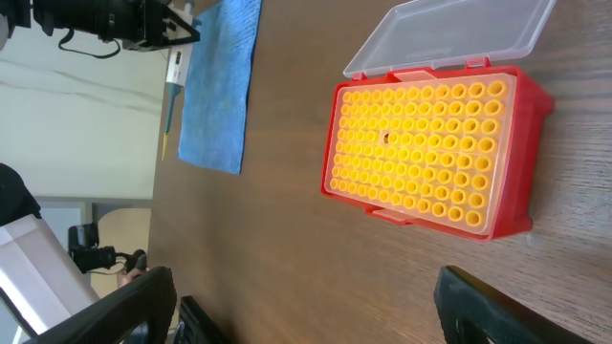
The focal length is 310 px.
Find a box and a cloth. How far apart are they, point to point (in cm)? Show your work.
Box: at (431, 152), depth ≈ 17.4 cm
Cloth: at (220, 86), depth ≈ 55.0 cm
Offset across the image ≈ 26.1 cm
Depth offset = 55.0 - 17.4 = 37.6 cm
Distance = √(offset across the image² + depth offset²) = √(26.1² + 37.6²) = 45.8 cm
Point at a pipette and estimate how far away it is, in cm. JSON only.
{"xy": [172, 71], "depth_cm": 54.8}
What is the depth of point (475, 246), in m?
0.21
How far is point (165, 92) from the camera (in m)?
0.84
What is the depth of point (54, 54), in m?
1.31
